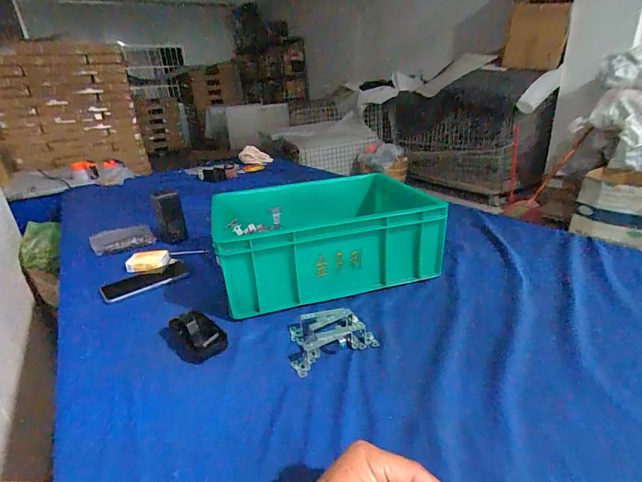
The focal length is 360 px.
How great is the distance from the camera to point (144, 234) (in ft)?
3.153

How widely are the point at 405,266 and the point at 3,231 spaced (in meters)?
1.430

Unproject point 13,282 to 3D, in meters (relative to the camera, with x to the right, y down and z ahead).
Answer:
(-1.076, 0.146, 1.252)

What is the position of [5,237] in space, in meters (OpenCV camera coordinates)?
(-1.126, -0.014, 1.275)

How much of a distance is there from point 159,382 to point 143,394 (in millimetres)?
24

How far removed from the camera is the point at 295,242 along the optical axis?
0.572 metres

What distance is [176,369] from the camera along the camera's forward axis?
50.9cm

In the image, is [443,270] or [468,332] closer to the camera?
[468,332]

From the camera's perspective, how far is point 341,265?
62.1 centimetres

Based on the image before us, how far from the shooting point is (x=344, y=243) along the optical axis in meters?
0.605

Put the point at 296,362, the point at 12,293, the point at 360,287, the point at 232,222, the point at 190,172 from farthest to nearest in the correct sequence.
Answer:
the point at 190,172 > the point at 12,293 > the point at 232,222 > the point at 360,287 > the point at 296,362

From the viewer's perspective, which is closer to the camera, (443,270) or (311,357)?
(311,357)

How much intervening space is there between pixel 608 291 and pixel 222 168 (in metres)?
1.502

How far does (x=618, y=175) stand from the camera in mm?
2090

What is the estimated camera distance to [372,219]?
59.3 cm

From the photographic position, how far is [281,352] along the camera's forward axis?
1.690 ft

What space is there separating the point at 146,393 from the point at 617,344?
2.049ft

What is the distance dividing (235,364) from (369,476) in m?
0.286

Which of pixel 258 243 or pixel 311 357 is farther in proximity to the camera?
pixel 258 243

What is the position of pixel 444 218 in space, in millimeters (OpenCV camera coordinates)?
(220, -40, 635)

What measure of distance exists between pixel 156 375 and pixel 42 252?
1142 mm

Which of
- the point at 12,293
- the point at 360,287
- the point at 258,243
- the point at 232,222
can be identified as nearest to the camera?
the point at 258,243

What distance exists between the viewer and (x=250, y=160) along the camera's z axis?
1.928 meters
